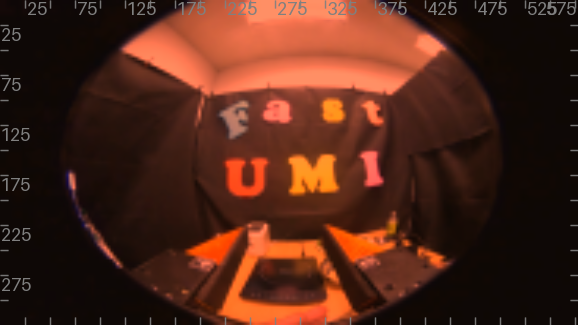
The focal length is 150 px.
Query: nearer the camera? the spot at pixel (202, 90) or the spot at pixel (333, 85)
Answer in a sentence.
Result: It's the spot at pixel (202, 90).
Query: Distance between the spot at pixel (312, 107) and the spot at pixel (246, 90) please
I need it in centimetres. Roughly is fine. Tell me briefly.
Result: Roughly 67 cm.
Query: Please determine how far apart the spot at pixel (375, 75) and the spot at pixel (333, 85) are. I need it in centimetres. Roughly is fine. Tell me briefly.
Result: Somewhere around 78 cm.
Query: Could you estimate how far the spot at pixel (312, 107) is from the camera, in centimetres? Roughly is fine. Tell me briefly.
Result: 112 cm.
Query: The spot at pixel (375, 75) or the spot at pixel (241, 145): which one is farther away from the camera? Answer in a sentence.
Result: The spot at pixel (375, 75) is the farther one.
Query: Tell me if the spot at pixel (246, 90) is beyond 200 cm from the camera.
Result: no
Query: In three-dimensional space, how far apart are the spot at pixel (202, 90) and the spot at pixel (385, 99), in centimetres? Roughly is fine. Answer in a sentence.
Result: They're about 192 cm apart.
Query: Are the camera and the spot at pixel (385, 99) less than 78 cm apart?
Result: no
